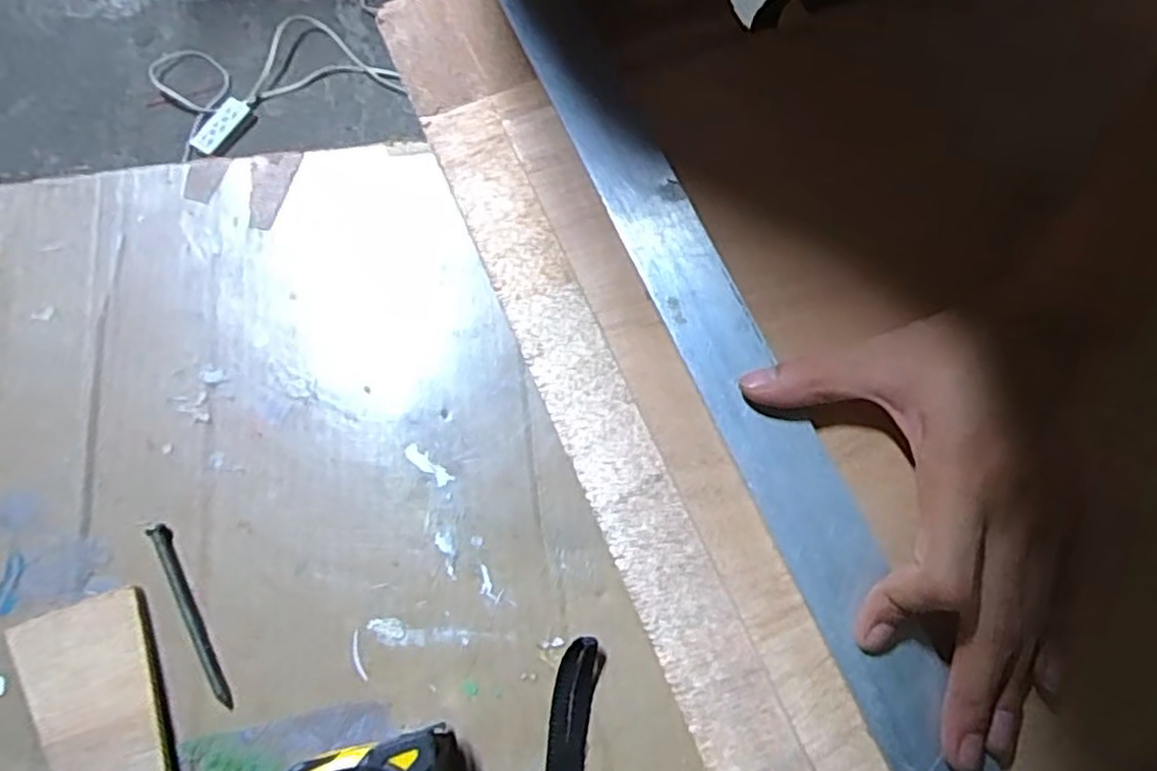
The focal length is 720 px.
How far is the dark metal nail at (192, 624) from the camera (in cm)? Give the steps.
Opposite edges: (155, 524), (232, 709)
Actual size ≈ 8.0 cm
Apparent size = √((232 − 155)² + (709 − 524)²) = 200 px
Distance = focal length × actual size / apparent size = 720 × 8.0 / 200 = 28.8 cm
